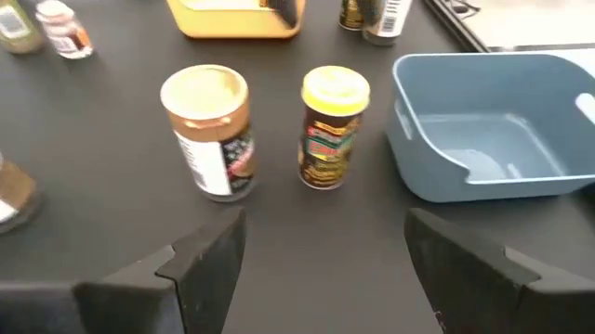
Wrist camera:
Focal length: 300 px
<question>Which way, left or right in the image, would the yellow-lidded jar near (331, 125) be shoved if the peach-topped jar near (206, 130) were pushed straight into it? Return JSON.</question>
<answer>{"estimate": "right"}</answer>
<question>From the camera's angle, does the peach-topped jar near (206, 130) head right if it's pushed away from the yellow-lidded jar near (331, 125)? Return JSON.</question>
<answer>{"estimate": "no"}</answer>
